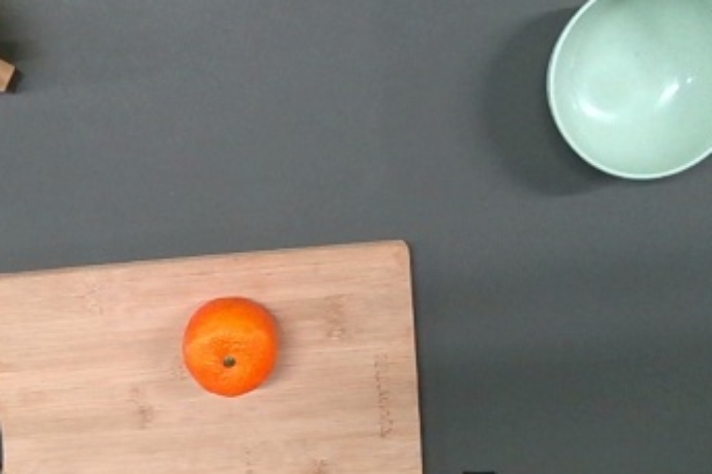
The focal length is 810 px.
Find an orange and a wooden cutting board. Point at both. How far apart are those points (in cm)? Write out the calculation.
Orange: at (228, 344), depth ≈ 56.2 cm
Wooden cutting board: at (129, 462), depth ≈ 63.4 cm
Offset in the image plane ≈ 13.4 cm
Depth offset = 63.4 − 56.2 = 7.2 cm
Distance = √(offset in the image plane² + depth offset²) = √(13.4² + 7.2²) = 15.2 cm
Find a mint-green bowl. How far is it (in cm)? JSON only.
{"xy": [653, 61], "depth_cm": 57.6}
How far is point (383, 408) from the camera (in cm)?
61.9
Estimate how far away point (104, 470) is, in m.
0.636
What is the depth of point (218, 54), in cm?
59.0
